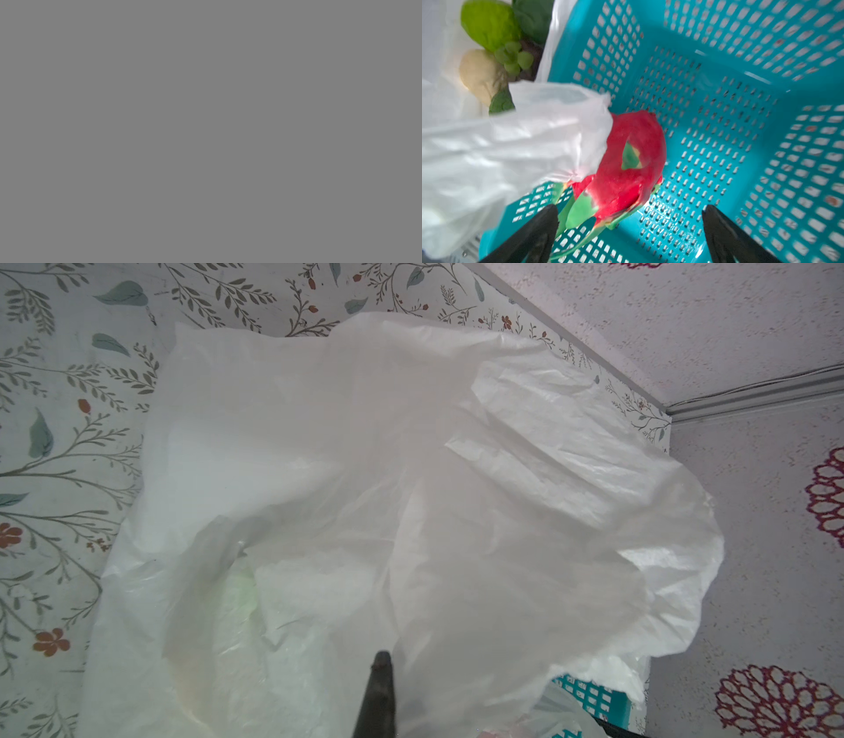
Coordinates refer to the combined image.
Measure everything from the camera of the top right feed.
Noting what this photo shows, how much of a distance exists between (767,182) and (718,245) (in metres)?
0.136

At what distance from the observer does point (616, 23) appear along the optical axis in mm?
153

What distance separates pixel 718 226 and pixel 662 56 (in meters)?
0.196

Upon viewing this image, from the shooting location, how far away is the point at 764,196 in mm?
166

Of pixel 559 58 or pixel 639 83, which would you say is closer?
pixel 559 58

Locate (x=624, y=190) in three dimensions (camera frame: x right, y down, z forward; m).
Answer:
(-0.007, 0.047, 0.128)

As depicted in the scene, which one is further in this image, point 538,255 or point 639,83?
point 639,83

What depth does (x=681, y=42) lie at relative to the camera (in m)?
0.202

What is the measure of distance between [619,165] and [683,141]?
118 mm

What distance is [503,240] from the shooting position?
0.162m

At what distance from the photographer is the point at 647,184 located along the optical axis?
0.140 metres

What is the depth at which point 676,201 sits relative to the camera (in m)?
0.214

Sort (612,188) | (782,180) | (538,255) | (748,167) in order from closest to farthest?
1. (538,255)
2. (612,188)
3. (782,180)
4. (748,167)

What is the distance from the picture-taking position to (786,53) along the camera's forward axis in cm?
14.9

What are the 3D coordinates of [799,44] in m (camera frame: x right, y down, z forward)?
(0.153, -0.074, 0.137)

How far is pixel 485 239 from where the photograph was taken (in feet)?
0.497
